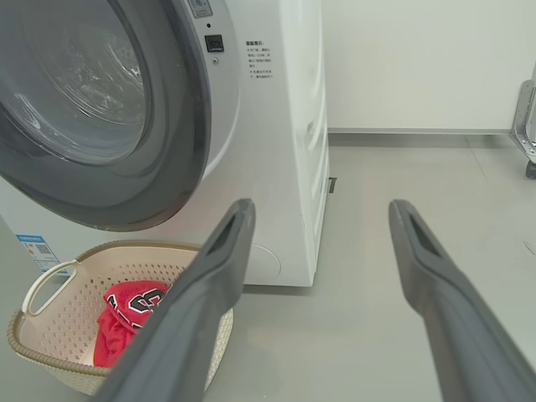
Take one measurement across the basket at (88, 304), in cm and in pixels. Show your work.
Physical size ≈ 22.3 cm
Edges: (43, 367), (135, 241)
Size in the image = √((135 - 43)² + (367 - 241)²) = 156 px
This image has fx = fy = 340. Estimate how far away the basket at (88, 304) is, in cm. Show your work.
Depth = focal length × physical size / size in the image = 340 × 22.3 / 156 = 48.6 cm
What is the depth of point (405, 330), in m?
0.58
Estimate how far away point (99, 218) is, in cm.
50.5
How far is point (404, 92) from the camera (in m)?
1.00
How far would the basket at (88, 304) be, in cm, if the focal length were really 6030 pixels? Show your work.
Depth = focal length × physical size / size in the image = 6030 × 22.3 / 156 = 862.0 cm
